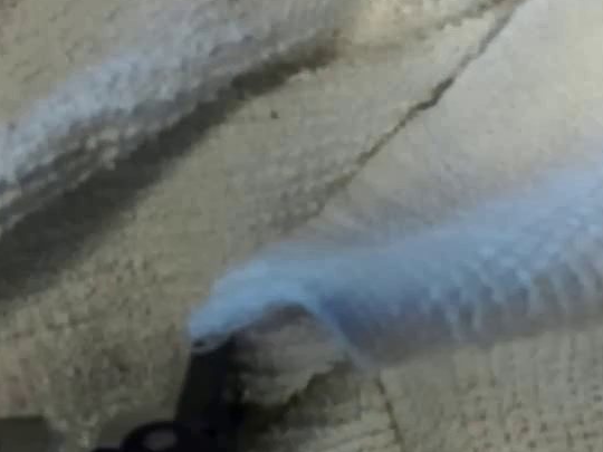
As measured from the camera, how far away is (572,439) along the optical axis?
6.33 inches

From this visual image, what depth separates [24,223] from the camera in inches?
5.60

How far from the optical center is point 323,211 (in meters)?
0.162

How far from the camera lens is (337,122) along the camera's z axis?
15.9cm

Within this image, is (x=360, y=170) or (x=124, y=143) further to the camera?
(x=360, y=170)

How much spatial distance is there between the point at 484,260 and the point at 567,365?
0.031m

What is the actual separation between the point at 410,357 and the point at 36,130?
0.077 metres

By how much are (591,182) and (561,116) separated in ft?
0.053

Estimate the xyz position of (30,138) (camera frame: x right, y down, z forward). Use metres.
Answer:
(-0.042, -0.013, 0.129)

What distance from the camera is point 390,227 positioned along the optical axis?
159mm

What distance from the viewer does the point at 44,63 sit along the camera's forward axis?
0.143 meters

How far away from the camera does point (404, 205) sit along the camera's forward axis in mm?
161

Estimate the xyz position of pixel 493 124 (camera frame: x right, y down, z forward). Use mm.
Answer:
(38, -20, 165)

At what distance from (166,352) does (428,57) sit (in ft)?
0.253

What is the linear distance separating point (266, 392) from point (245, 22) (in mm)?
68

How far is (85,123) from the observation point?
13.2 centimetres

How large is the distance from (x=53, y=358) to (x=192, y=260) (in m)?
0.032

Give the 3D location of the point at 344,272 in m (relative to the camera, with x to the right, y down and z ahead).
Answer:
(0.008, 0.009, 0.149)

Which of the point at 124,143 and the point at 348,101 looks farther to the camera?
the point at 348,101

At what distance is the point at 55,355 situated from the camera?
5.98 inches

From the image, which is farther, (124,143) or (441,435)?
(441,435)
